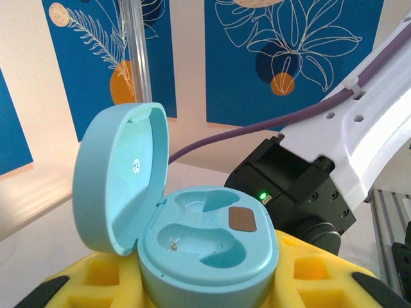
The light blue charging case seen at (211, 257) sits 0.069 meters from the camera.
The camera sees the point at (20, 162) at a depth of 0.557 meters.
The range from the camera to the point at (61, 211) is 0.612 meters.
